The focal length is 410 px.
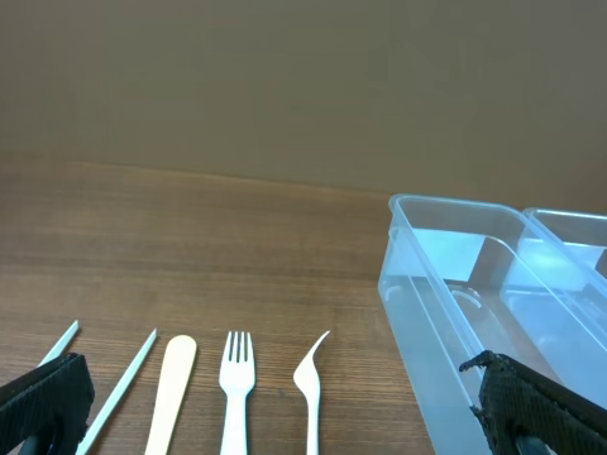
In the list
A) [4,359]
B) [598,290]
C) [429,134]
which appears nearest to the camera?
[4,359]

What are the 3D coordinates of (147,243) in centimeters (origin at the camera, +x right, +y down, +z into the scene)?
(-16.9, 1.7, 43.7)

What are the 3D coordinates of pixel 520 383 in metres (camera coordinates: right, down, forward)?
(0.043, 0.031, 0.081)

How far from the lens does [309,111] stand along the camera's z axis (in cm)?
57.9

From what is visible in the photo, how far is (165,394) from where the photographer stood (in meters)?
0.276

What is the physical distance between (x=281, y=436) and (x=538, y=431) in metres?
0.223

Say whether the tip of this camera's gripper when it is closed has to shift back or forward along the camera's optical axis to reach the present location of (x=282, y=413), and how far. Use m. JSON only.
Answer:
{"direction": "forward", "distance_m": 0.187}

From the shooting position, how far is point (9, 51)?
514 millimetres

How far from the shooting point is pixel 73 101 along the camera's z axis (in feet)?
1.806

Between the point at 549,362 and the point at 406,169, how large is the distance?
0.342 meters

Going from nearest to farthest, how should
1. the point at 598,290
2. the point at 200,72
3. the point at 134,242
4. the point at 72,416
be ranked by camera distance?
1. the point at 72,416
2. the point at 598,290
3. the point at 134,242
4. the point at 200,72

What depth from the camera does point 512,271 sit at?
416 millimetres

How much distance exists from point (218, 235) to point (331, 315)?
0.170 meters

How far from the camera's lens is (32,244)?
1.326ft

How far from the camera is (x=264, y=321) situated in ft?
1.179

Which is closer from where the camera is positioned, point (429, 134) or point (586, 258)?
point (586, 258)

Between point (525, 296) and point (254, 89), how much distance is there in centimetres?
41.0

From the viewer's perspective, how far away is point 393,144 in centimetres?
61.1

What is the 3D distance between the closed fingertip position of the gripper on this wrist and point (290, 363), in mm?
240

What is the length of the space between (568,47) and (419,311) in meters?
0.472

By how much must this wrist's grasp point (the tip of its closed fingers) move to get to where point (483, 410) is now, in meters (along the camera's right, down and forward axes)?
(0.046, 0.009, 0.001)

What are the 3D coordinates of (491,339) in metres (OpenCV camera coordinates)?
(0.173, 0.103, 0.383)

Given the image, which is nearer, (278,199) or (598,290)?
(598,290)

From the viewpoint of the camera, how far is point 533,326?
39.0cm

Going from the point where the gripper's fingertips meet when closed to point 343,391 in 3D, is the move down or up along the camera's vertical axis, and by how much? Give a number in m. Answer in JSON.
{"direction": "down", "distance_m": 0.088}

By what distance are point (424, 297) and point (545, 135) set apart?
46.0cm

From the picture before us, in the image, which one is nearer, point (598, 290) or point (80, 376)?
point (80, 376)
